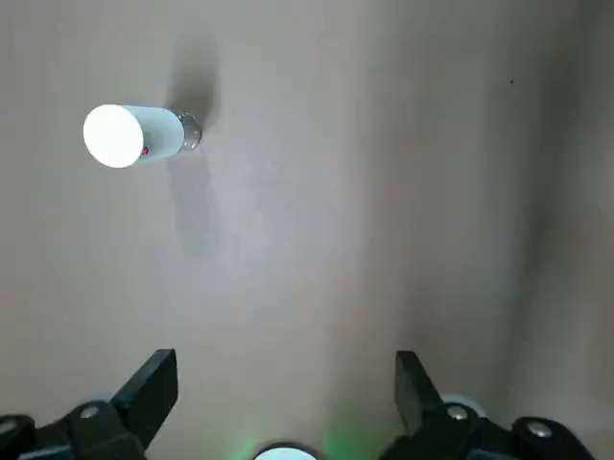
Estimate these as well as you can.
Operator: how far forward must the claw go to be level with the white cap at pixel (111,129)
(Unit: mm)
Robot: roughly 214 mm
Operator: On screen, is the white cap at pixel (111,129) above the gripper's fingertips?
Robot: yes
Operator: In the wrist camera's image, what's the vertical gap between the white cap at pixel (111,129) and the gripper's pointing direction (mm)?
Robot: up by 126 mm
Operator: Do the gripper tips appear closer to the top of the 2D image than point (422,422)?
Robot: yes
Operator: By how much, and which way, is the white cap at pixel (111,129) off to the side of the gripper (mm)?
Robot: left by 185 mm
